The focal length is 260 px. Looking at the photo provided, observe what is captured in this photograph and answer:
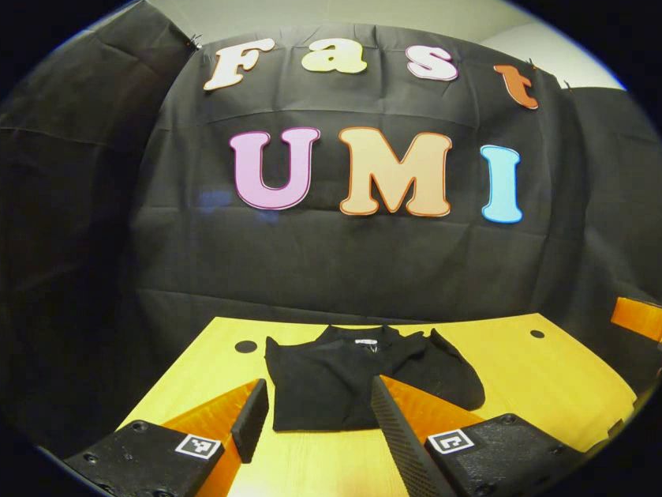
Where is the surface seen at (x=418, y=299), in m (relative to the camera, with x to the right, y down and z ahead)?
(0.287, 0.183, 0.763)

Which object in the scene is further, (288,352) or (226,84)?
(226,84)

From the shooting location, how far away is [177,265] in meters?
0.778

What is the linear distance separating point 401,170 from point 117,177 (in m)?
0.921

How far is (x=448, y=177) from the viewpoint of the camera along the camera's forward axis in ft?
2.298

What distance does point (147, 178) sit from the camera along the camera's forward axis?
72.6 centimetres

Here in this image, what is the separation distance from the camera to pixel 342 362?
0.463 meters

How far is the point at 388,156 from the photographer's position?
0.702 m

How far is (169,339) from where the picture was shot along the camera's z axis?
790 millimetres

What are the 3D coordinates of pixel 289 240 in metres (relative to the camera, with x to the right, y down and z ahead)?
(-0.131, -0.029, 0.778)

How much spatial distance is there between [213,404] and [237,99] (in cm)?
99.9

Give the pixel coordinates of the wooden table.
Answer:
(545, 377)

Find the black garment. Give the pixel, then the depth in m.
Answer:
(356, 375), 0.408 m

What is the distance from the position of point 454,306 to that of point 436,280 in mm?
127

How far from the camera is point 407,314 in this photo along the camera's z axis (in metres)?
0.774

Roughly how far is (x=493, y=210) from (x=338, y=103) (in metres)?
0.635

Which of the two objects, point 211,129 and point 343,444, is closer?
point 343,444

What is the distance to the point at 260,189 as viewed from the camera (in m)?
0.765
